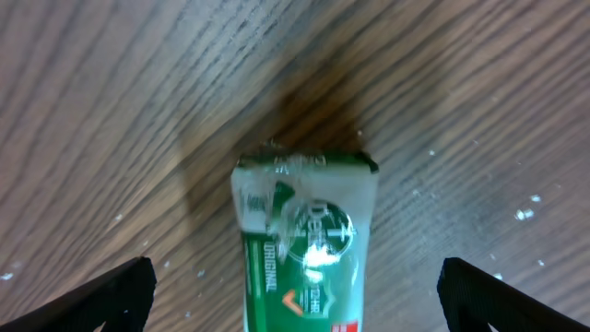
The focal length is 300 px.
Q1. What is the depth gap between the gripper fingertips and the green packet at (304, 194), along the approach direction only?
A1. Approximately 24 mm

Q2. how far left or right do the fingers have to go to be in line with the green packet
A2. 5 mm to the right

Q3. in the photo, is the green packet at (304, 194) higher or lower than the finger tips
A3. Higher

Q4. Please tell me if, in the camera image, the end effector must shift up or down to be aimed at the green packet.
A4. Up

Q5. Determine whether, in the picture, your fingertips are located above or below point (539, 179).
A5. Below

